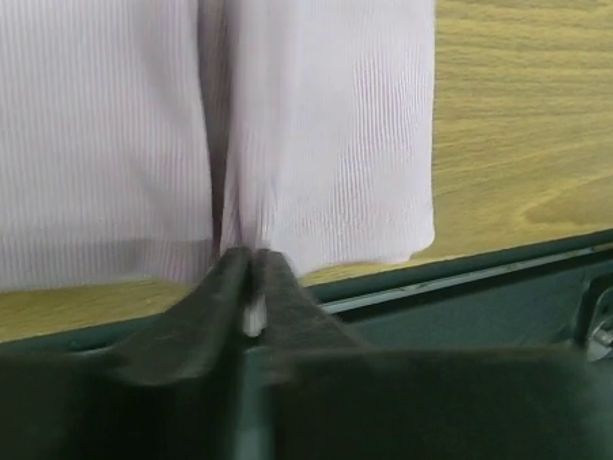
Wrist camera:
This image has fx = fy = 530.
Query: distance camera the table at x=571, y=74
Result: Depth: 23.7 cm.
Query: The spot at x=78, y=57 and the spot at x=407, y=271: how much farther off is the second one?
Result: My estimate is 10.4 cm.
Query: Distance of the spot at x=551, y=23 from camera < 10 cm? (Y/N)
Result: N
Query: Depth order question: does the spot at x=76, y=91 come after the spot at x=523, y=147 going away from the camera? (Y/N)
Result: N
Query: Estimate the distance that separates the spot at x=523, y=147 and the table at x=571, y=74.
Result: approx 3.8 cm
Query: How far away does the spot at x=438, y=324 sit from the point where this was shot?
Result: 25.8 cm.
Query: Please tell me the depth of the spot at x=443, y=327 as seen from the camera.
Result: Its depth is about 26.1 cm.
